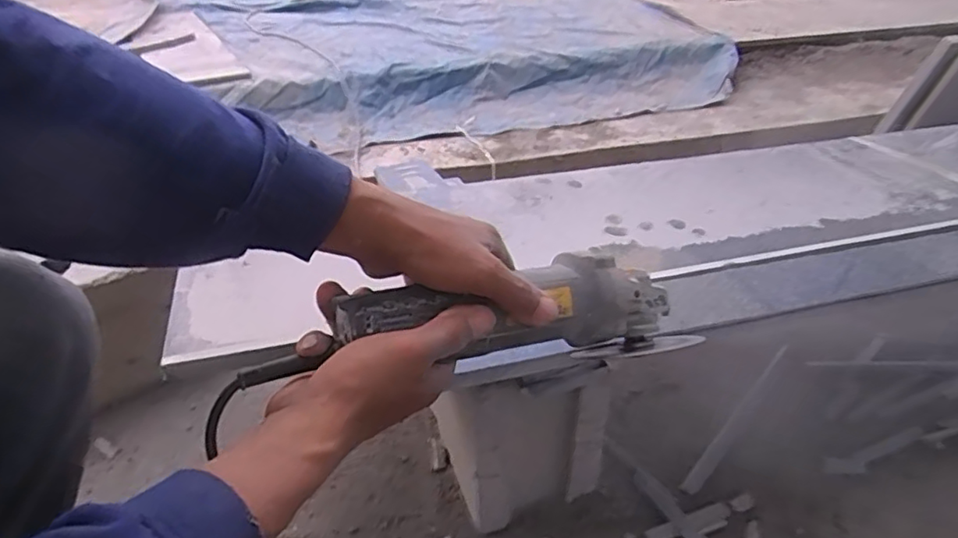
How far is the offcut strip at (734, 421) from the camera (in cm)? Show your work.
Opposite edges: (788, 345), (682, 491)
True size ~ 23.5 cm
Size in pixels = sqrt((788 - 682)**2 + (491 - 345)**2) = 180 px
Focal length ~ 600 px
Depth = focal length * true size / size in pixels = 600 * 23.5 / 180 = 78.3 cm
